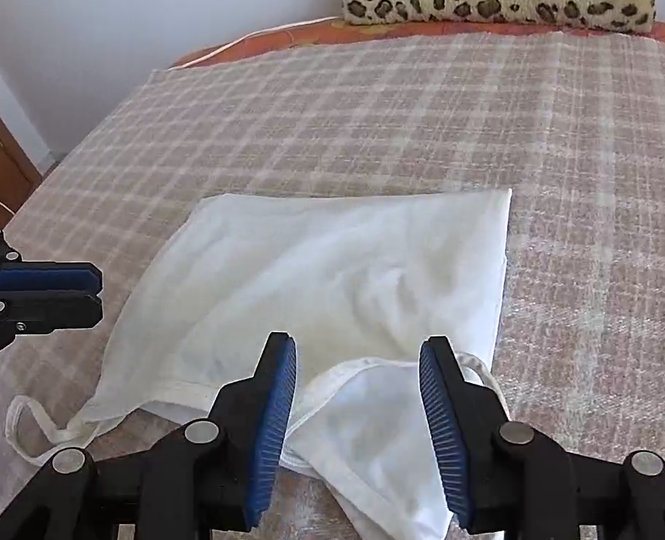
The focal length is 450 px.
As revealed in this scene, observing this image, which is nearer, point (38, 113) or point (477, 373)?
point (477, 373)

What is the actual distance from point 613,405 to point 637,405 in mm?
11

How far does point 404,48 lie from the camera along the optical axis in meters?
0.401

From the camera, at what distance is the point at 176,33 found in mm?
755

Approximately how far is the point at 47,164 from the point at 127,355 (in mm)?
1764

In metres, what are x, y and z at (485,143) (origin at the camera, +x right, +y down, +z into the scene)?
(0.101, -0.082, 0.275)

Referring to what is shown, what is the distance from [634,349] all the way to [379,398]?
4.48 inches

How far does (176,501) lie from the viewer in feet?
0.198

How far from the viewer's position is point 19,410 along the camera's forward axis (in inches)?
10.06

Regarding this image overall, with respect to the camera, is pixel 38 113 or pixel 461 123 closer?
pixel 461 123

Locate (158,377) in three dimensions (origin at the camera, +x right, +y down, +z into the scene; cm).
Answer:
(-8.7, 5.5, 20.8)

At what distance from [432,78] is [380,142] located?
0.092 m

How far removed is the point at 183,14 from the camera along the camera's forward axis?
0.706m

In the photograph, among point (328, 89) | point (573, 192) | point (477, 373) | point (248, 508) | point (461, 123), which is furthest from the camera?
point (328, 89)

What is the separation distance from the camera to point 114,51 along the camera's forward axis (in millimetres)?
876

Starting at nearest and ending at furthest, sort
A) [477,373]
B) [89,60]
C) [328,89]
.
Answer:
[477,373] < [328,89] < [89,60]

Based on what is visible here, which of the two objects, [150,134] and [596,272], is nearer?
[596,272]

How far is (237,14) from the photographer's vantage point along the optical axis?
2.167 feet

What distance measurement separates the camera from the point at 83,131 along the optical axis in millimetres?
1260

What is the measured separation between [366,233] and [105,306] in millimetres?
201

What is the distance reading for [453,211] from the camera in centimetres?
21.3

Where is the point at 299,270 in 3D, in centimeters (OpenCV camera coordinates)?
(-1.6, 0.0, 21.7)

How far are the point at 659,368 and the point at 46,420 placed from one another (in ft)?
1.135
